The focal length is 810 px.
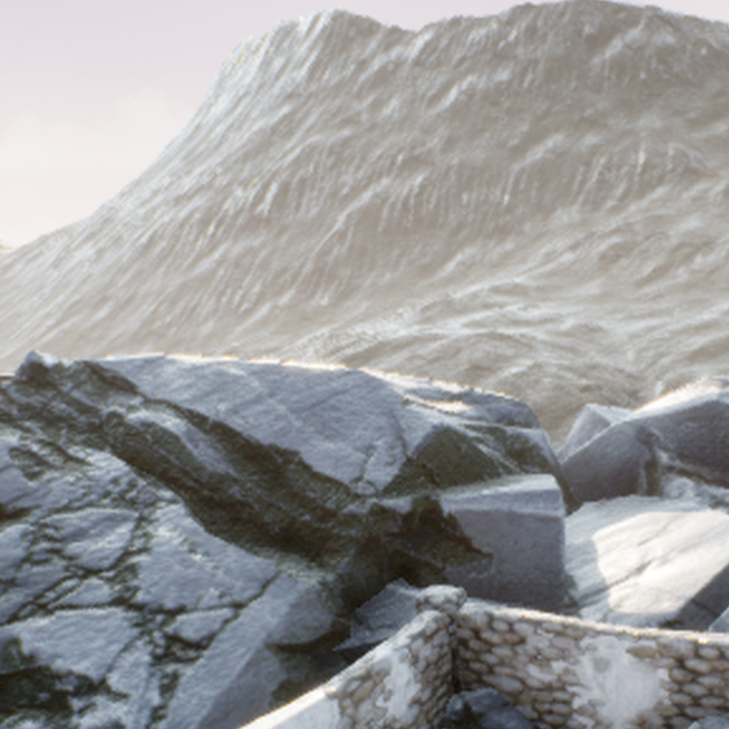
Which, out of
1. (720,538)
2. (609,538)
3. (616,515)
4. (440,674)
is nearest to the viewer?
(440,674)

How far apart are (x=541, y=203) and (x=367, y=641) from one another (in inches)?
2831

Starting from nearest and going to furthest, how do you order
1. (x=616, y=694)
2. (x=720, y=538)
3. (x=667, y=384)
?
1. (x=616, y=694)
2. (x=720, y=538)
3. (x=667, y=384)

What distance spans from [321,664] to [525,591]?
161 inches

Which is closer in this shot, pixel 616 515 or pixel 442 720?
pixel 442 720

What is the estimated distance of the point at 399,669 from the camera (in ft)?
37.5

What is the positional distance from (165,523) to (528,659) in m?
6.93

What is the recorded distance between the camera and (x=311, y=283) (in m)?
83.0

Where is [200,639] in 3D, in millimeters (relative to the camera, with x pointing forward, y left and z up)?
(12538, 2542, -4358)

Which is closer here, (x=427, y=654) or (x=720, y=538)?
(x=427, y=654)

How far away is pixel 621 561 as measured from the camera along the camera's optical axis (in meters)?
15.4

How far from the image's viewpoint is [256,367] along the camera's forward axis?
61.0ft

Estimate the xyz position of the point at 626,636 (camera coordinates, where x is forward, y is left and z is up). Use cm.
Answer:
(1119, -390, -406)

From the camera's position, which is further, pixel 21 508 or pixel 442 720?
pixel 21 508

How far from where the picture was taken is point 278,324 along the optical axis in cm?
7846

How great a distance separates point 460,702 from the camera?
12.4 metres

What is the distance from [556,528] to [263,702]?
6174mm

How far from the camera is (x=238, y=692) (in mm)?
11858

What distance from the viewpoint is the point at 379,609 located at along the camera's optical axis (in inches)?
574

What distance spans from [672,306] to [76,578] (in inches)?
1830

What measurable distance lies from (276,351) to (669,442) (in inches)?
2164

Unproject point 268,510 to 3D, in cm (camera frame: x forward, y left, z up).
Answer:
(1592, 183, -295)

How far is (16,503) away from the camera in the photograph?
1536 centimetres
